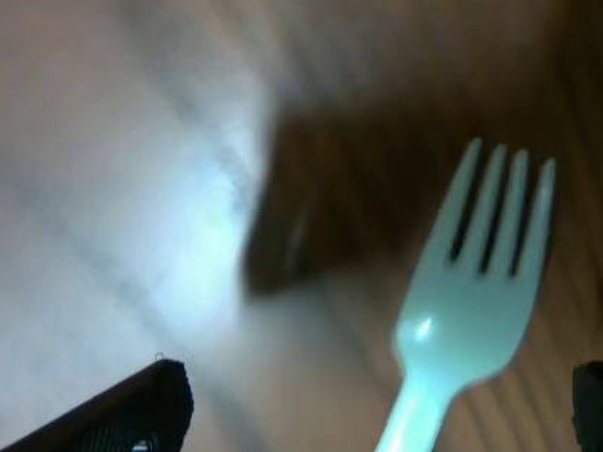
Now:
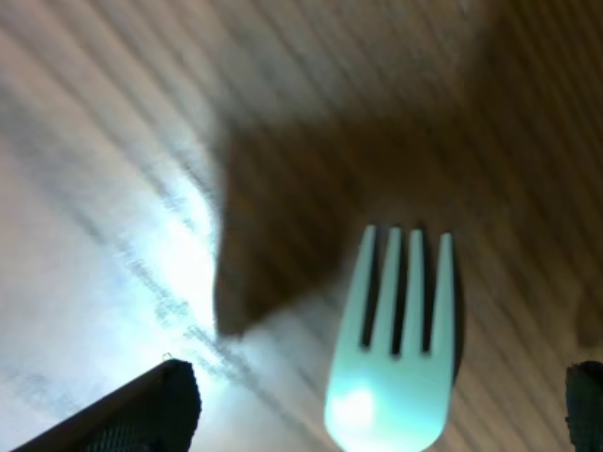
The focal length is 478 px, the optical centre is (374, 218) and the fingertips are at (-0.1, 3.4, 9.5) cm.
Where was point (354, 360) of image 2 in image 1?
[437, 277]
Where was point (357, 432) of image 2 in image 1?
[424, 350]
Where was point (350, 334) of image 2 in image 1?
[438, 249]
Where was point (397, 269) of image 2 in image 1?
[496, 187]
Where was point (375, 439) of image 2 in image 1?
[439, 358]
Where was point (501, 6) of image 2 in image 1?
out of view
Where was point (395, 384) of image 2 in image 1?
[473, 305]
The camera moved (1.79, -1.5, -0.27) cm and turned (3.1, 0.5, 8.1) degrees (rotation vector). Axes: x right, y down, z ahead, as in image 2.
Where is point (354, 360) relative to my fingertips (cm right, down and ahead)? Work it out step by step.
Same point in image 1: (437, 277)
Lens distortion: small
Corrected for the turn = (437, 277) rotated by (-3.1, -0.5, -8.1) degrees = (443, 294)
Disparity in x = 443 - 354 = 89 px
Pixels from centre = 443 - 374 = 69 px
Depth = (focal length * move right - pixels from centre * move ahead) / disparity = (478 * 1.79 - 69 * (-0.27)) / 89 = (855.62 - (-18.63)) / 89 = 874.25 / 89 = 9.8 cm
Right of the camera = (x - centre x) * depth / focal length = (354 - 374) * 9.8 / 478 = -0.4 cm
Down from the camera = (y - centre y) * depth / focal length = (360 - 218) * 9.8 / 478 = 2.9 cm
Offset = (right, down, depth) - fingertips = (-0.4, 2.9, 9.8) - (-0.1, 3.4, 9.5) = (-0.3, -0.5, 0.3) cm
If I closed now, would that point be between the fingertips? yes
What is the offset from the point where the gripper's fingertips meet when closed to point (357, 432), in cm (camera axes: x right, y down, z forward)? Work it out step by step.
Same point in image 1: (424, 350)
Lens distortion: small
Corrected for the turn = (424, 350) rotated by (-3.1, -0.5, -8.1) degrees = (441, 370)
Disparity in x = 441 - 357 = 84 px
Pixels from centre = 441 - 374 = 67 px
Depth = (focal length * move right - pixels from centre * move ahead) / disparity = (478 * 1.79 - 67 * (-0.27)) / 84 = (855.62 - (-18.09)) / 84 = 873.71 / 84 = 10.4 cm
Right of the camera = (x - centre x) * depth / focal length = (357 - 374) * 10.4 / 478 = -0.4 cm
Down from the camera = (y - centre y) * depth / focal length = (432 - 218) * 10.4 / 478 = 4.7 cm
Offset = (right, down, depth) - fingertips = (-0.4, 4.7, 10.4) - (-0.1, 3.4, 9.5) = (-0.3, 1.3, 0.9) cm
If I closed now, would that point be between the fingertips? maybe
